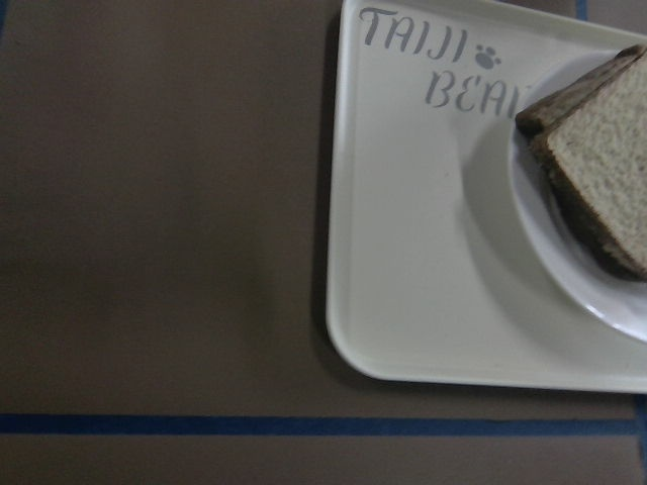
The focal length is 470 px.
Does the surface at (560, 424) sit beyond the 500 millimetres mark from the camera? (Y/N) N
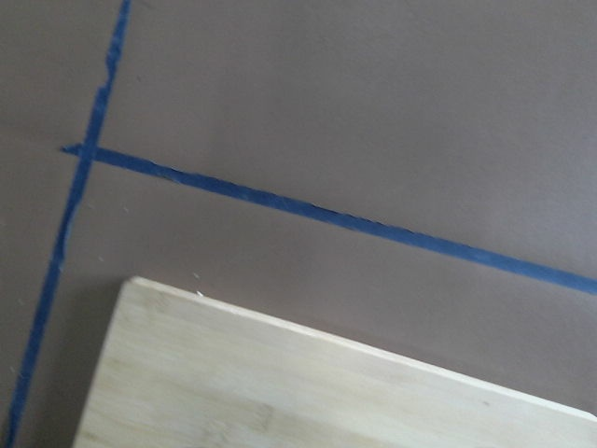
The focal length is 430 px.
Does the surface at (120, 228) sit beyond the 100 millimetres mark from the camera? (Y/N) Y
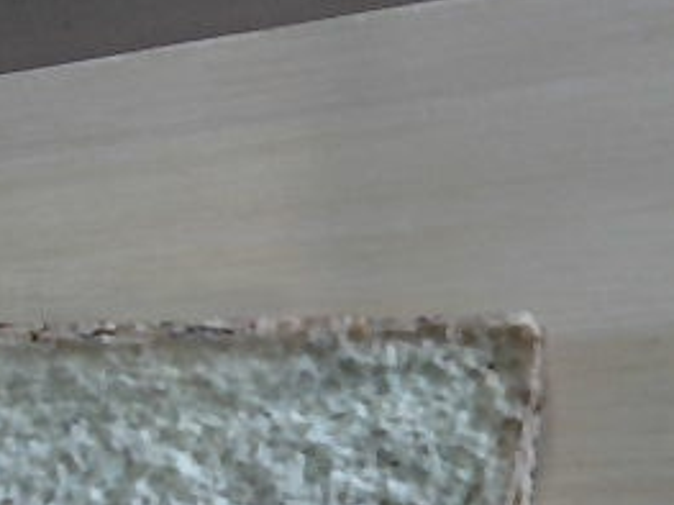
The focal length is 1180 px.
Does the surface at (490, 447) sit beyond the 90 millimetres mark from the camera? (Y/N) Y
